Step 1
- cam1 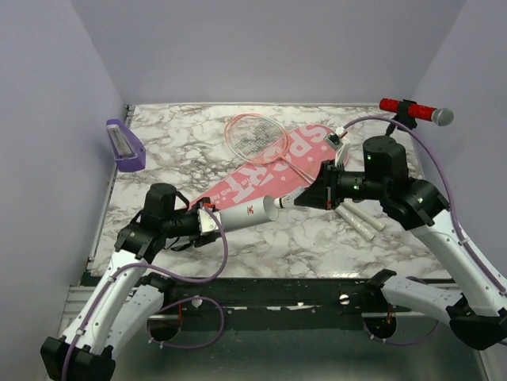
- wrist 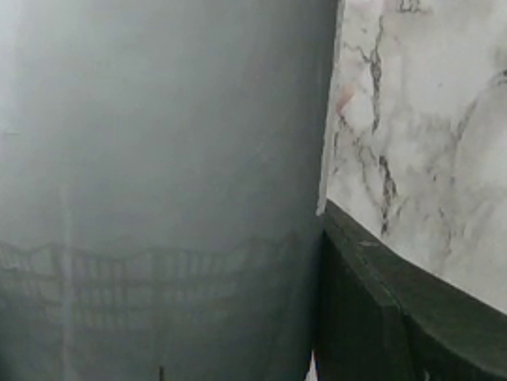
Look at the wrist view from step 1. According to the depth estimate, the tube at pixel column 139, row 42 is 8.2 cm from the camera.
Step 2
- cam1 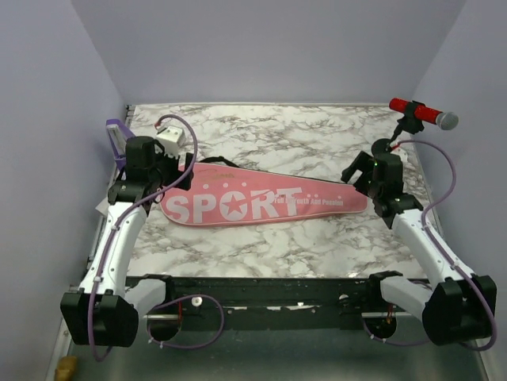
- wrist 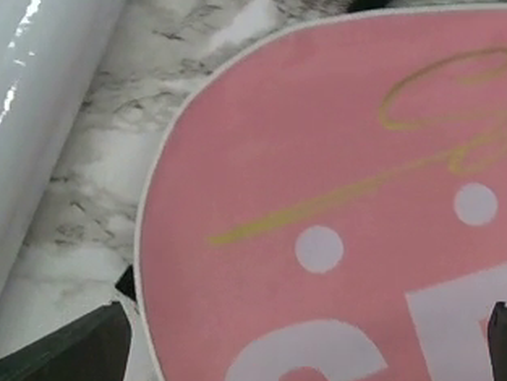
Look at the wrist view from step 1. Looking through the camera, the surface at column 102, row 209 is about 9.1 cm away.
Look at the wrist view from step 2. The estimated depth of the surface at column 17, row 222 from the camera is 29.9 cm.
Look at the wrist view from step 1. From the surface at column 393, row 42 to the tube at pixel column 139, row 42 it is 23.4 cm.
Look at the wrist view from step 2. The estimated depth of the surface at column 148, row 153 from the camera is 33.1 cm.
